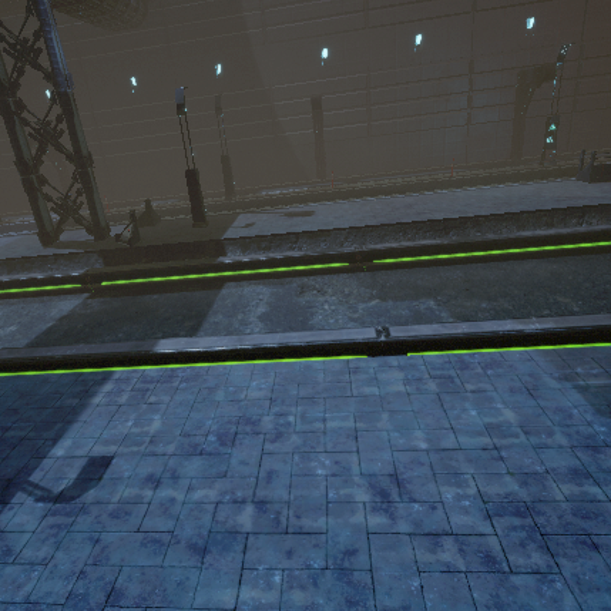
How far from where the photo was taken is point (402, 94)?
28.9m

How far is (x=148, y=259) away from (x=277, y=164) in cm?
1572

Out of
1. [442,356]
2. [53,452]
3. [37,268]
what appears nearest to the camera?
[53,452]

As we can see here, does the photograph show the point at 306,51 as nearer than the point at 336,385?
No

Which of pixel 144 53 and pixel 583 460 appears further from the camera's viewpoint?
pixel 144 53

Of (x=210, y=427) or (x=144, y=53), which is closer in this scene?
(x=210, y=427)

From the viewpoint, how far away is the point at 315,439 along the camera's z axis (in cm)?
615

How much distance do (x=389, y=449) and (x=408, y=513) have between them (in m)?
1.02

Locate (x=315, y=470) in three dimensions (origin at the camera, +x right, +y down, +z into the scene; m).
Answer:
(0.10, 2.04, 5.60)

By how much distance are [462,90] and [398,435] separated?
2818 cm

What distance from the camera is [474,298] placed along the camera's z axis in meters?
12.9

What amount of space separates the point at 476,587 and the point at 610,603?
1.03m

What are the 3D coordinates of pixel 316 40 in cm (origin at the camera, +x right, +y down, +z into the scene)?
(55, -1596, 2800)

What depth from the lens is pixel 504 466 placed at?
5.51 meters

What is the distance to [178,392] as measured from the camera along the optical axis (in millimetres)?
7478

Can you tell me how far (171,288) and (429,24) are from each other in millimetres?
22946

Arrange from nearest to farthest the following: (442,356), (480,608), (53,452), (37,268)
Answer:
(480,608) < (53,452) < (442,356) < (37,268)

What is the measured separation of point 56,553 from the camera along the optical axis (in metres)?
4.64

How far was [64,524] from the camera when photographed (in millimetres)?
4997

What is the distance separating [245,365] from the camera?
8.17 metres

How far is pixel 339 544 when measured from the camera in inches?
182

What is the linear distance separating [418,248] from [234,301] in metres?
6.34

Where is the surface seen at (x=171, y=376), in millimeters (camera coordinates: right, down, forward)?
(-2431, 1290, 7981)
